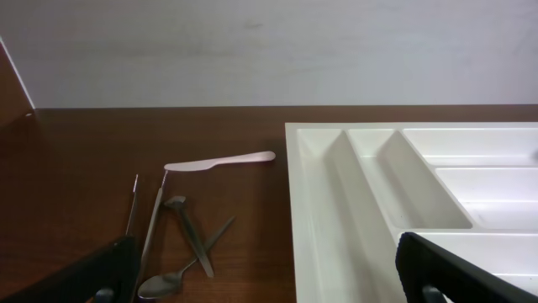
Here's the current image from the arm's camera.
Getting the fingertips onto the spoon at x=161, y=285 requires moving 10.4 centimeters to the left, 15.7 centimeters down and 10.6 centimeters forward.
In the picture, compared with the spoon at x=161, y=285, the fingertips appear higher.
